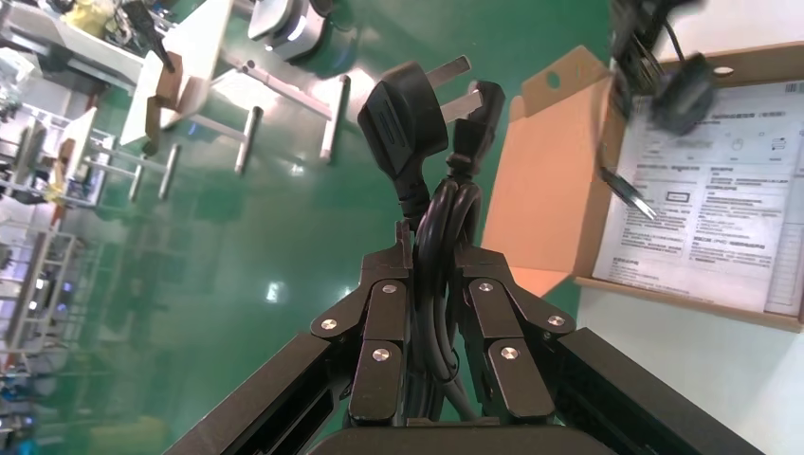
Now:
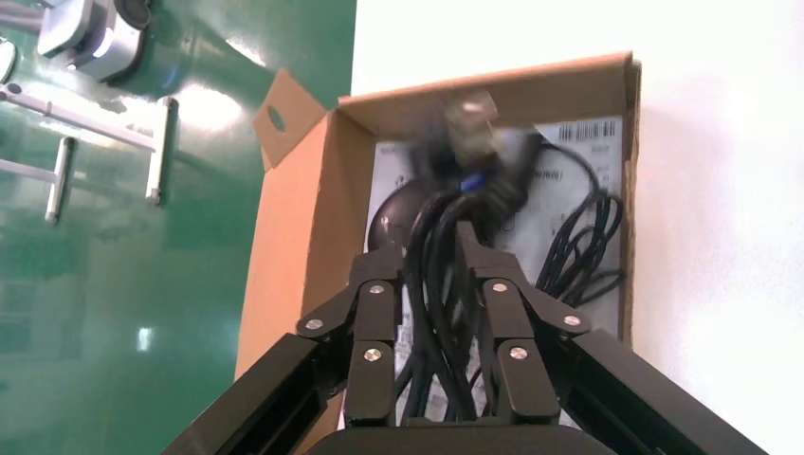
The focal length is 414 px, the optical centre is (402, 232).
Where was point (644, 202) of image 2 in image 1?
out of view
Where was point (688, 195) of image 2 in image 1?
out of view
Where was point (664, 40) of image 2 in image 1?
out of view
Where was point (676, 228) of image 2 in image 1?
out of view
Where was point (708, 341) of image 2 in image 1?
out of view
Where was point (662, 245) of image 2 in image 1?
out of view
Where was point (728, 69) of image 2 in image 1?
out of view
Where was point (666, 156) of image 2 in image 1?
out of view
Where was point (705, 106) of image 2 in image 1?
out of view
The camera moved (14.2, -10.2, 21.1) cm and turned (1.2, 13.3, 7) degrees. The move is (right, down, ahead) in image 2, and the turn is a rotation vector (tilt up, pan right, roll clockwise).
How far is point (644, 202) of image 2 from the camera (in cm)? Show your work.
Same point in image 1: out of view, so can't triangulate
Depth ≈ 22.9 cm
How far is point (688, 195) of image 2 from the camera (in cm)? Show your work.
Same point in image 1: out of view, so can't triangulate
Depth ≈ 22.0 cm
